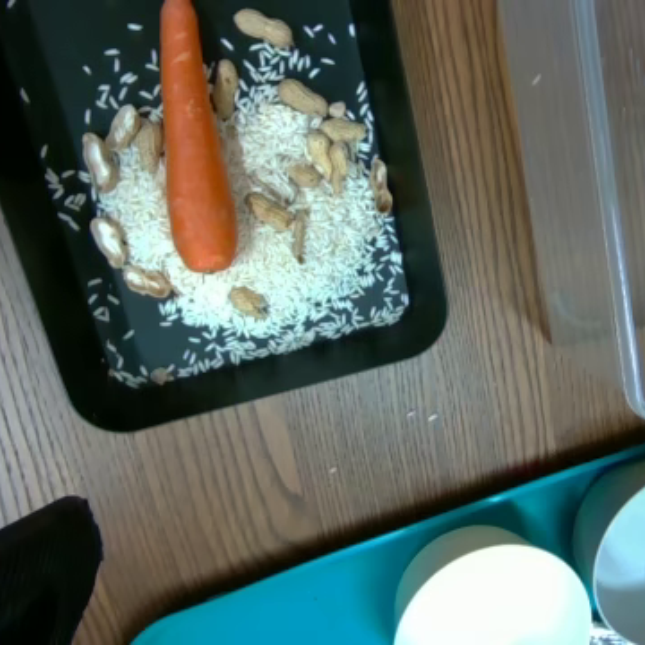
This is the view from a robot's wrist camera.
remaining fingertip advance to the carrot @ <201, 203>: 19.4 cm
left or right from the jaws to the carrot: Left
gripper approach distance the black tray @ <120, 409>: 17.5 cm
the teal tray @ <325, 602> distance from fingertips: 29.3 cm
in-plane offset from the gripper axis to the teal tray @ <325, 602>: Left 3.1 cm and down 23.6 cm
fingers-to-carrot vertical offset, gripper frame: Up 0.4 cm
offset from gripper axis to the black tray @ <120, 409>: Left 13.0 cm and down 9.7 cm
